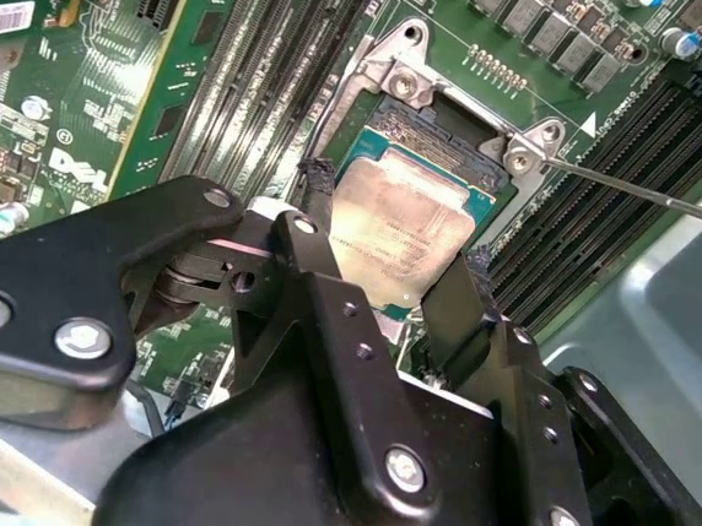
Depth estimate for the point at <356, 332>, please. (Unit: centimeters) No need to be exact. about 8 cm
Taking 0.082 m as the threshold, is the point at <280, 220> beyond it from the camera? yes
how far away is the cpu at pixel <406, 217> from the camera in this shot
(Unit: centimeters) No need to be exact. about 14 cm
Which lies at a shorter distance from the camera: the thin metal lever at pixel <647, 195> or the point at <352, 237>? the thin metal lever at pixel <647, 195>
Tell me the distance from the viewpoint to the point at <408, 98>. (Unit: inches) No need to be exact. about 6 in
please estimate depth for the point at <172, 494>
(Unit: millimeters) about 51 mm
